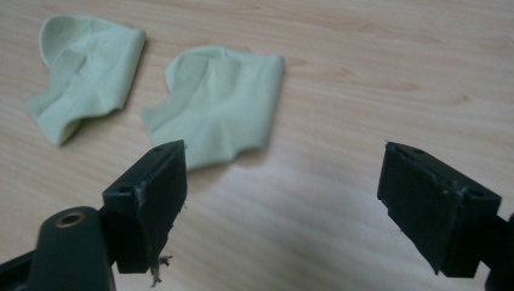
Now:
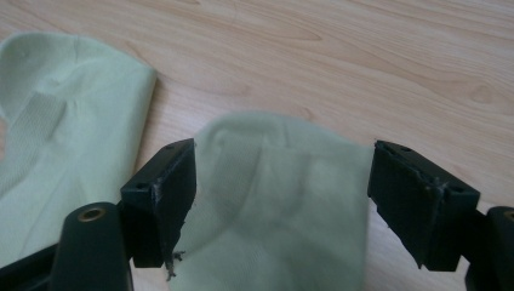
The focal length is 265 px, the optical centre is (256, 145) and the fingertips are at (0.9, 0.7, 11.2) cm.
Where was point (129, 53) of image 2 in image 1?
[126, 26]
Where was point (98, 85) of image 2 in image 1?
[107, 45]
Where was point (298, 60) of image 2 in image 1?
[243, 21]
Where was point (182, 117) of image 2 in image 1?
[162, 59]
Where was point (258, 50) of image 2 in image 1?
[216, 18]
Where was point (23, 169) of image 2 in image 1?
[61, 89]
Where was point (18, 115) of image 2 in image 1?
[56, 60]
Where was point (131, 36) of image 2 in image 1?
[129, 19]
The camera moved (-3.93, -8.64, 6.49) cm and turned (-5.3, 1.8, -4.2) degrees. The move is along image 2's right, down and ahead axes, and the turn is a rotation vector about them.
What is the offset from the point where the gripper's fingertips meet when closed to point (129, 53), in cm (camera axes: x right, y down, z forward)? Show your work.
Match in image 1: (126, 26)
Lens distortion: small
Corrected for the turn = (126, 26) rotated by (5.3, -1.8, 4.2) degrees = (119, -17)
Disparity in y = -17 - 53 = -70 px
Pixels from centre = -17 - 145 = -162 px
Depth = (focal length × move down - pixels from centre × move ahead) / disparity = (265 × (-8.64) - (-162) × 6.49) / (-70) = (-2289.6 - (-1051.38)) / (-70) = -1238.22 / (-70) = 17.7 cm
Right of the camera = (x - centre x) × depth / focal length = (129 - 256) × 17.7 / 265 = -8.5 cm
Down from the camera = (y - centre y) × depth / focal length = (53 - 145) × 17.7 / 265 = -6.1 cm
Offset = (right, down, depth) - fingertips = (-8.5, -6.1, 17.7) - (0.9, 0.7, 11.2) = (-9.4, -6.8, 6.5) cm
Would closing now pinch that exact spot? no
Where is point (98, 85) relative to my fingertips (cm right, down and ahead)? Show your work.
Match in image 1: (107, 45)
Lens distortion: small
Corrected for the turn = (107, 45) rotated by (5.3, -1.8, 4.2) degrees = (98, 2)
Disparity in y = 2 - 85 = -83 px
Pixels from centre = 2 - 145 = -143 px
Depth = (focal length × move down - pixels from centre × move ahead) / disparity = (265 × (-8.64) - (-143) × 6.49) / (-83) = (-2289.6 - (-928.07)) / (-83) = -1361.53 / (-83) = 16.4 cm
Right of the camera = (x - centre x) × depth / focal length = (98 - 256) × 16.4 / 265 = -9.8 cm
Down from the camera = (y - centre y) × depth / focal length = (85 - 145) × 16.4 / 265 = -3.7 cm
Offset = (right, down, depth) - fingertips = (-9.8, -3.7, 16.4) - (0.9, 0.7, 11.2) = (-10.7, -4.4, 5.2) cm
Would closing now pinch that exact spot? no
